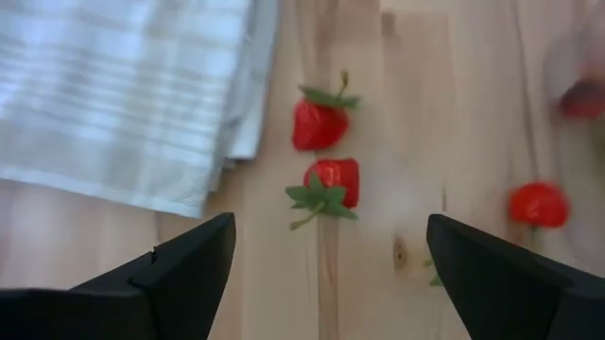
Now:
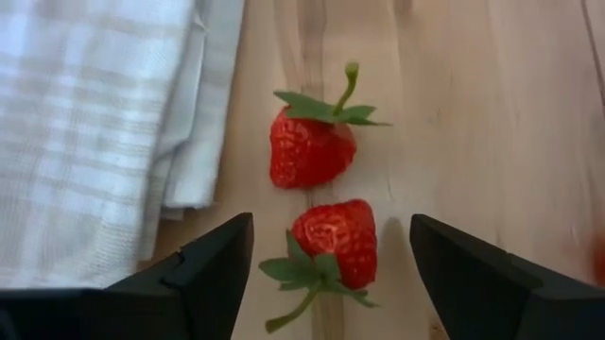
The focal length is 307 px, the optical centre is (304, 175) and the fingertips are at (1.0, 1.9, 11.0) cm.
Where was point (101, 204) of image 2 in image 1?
[187, 154]
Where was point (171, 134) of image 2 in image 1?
[231, 112]
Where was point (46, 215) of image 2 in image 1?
[152, 161]
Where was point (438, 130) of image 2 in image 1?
[407, 114]
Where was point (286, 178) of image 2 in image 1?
[303, 143]
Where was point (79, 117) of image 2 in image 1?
[174, 100]
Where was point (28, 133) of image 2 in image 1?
[141, 109]
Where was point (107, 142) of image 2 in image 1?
[192, 116]
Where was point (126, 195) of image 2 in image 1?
[203, 149]
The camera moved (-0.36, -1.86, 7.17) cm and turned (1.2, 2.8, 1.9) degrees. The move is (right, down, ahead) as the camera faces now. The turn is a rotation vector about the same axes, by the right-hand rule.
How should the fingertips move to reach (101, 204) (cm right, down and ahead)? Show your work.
Match in image 1: (187, 154)
Lens distortion: small
With the camera's turn undone = (187, 154) rotated by (-1.2, -2.8, -1.9) degrees = (169, 164)
Shift in x = 169 - 101 = 68 px
Pixels from centre = 169 - 304 = -135 px
Depth = (focal length × move right - pixels from centre × move ahead) / shift = (307 × (-0.36) - (-135) × 7.17) / 68 = (-110.52 - (-967.95)) / 68 = 857.43 / 68 = 12.6 cm
Right of the camera = (x - centre x) × depth / focal length = (101 - 304) × 12.6 / 307 = -8.3 cm
Down from the camera = (y - centre y) × depth / focal length = (204 - 175) × 12.6 / 307 = 1.2 cm
From the fingertips = (right, down, depth) - fingertips = (-8.3, 1.2, 12.6) - (1.0, 1.9, 11.0) = (-9.3, -0.7, 1.6) cm
Between the fingers? no
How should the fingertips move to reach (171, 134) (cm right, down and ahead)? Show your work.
Match in image 1: (231, 112)
Lens distortion: small
With the camera's turn undone = (231, 112) rotated by (-1.2, -2.8, -1.9) degrees = (213, 121)
Shift in x = 213 - 171 = 42 px
Pixels from centre = 213 - 304 = -91 px
Depth = (focal length × move right - pixels from centre × move ahead) / shift = (307 × (-0.36) - (-91) × 7.17) / 42 = (-110.52 - (-652.47)) / 42 = 541.95 / 42 = 12.9 cm
Right of the camera = (x - centre x) × depth / focal length = (171 - 304) × 12.9 / 307 = -5.6 cm
Down from the camera = (y - centre y) × depth / focal length = (134 - 175) × 12.9 / 307 = -1.7 cm
From the fingertips = (right, down, depth) - fingertips = (-5.6, -1.7, 12.9) - (1.0, 1.9, 11.0) = (-6.6, -3.6, 1.9) cm
Between the fingers? no
